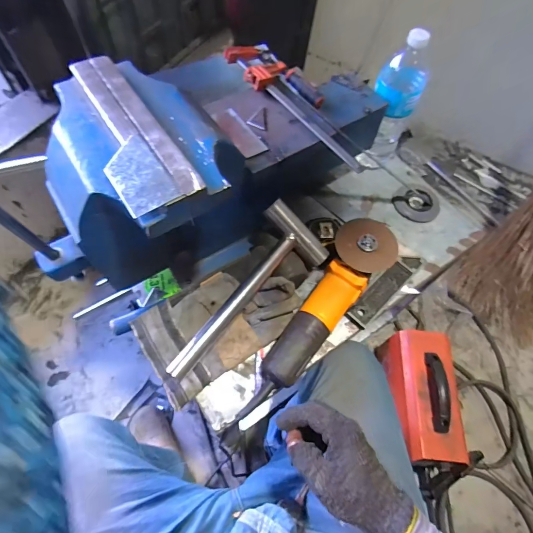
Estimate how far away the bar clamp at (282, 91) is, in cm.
53.2
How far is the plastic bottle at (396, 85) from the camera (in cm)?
64.4
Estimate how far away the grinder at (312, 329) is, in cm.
51.5
